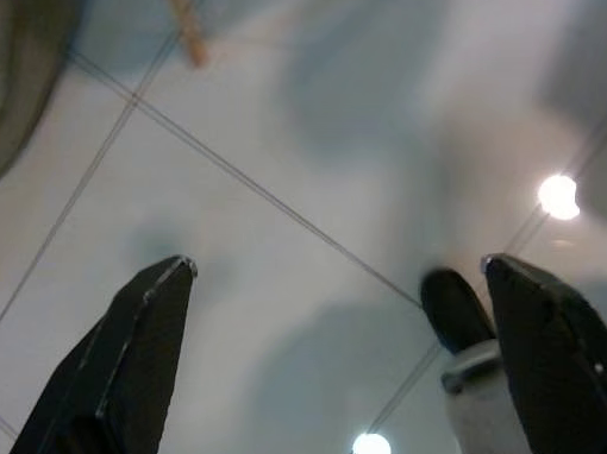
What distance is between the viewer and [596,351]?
74 mm

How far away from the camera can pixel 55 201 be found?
0.828 m

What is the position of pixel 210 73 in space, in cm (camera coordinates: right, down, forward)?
(-14.9, -24.6, 77.1)

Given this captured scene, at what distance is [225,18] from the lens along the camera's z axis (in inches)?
30.51

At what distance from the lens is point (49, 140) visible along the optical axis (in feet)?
2.730

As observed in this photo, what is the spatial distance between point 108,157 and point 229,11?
1.019ft

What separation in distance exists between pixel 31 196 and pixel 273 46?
19.23 inches

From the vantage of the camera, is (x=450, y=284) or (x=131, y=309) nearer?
(x=131, y=309)

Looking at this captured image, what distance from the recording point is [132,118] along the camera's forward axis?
31.46 inches

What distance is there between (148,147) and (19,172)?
0.820 ft

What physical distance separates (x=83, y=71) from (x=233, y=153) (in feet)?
1.027

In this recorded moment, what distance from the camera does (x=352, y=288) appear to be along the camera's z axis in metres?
0.689

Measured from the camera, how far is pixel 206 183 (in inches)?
30.04

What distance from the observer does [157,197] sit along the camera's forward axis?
0.783 m

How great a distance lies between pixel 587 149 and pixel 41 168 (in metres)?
0.849

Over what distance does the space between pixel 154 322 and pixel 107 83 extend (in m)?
0.827

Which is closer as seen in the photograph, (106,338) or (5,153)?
(106,338)

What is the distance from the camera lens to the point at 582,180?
62.4 centimetres

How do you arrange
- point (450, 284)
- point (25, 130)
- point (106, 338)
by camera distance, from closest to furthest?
1. point (106, 338)
2. point (450, 284)
3. point (25, 130)

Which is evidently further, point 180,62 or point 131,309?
point 180,62

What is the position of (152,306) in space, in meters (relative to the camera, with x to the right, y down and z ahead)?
(-0.027, 0.014, 0.086)

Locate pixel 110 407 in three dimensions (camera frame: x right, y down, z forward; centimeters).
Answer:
(-2.7, 2.6, 6.9)

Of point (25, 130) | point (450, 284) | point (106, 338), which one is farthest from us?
point (25, 130)
